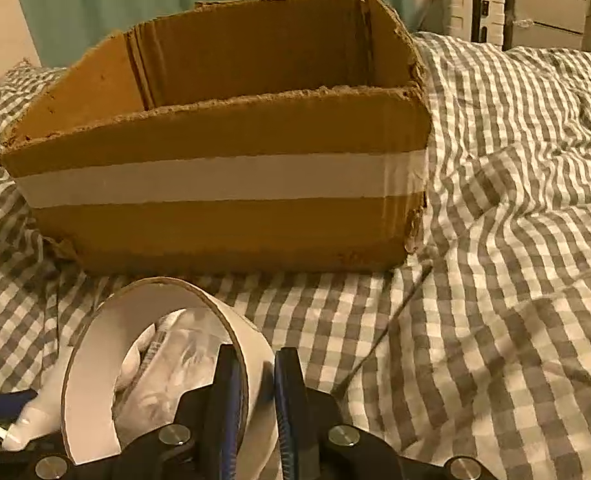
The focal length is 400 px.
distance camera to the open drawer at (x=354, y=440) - no open drawer in view
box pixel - (x=218, y=183)
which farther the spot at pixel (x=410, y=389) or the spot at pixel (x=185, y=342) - the spot at pixel (x=185, y=342)
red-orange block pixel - no red-orange block in view
